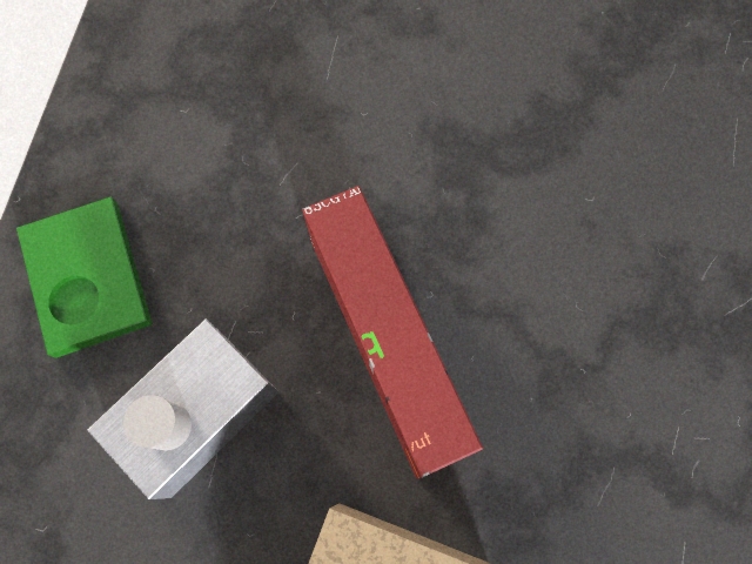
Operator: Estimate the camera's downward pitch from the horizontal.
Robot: 75°
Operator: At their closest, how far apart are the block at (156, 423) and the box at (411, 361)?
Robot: 3.9 centimetres
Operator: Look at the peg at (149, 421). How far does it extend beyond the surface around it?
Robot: 2.4 centimetres
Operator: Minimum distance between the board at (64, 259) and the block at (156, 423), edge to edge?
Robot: 2.5 centimetres
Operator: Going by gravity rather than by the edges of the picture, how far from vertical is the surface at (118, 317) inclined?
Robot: 90°
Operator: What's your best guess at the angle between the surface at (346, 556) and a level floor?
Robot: 0°
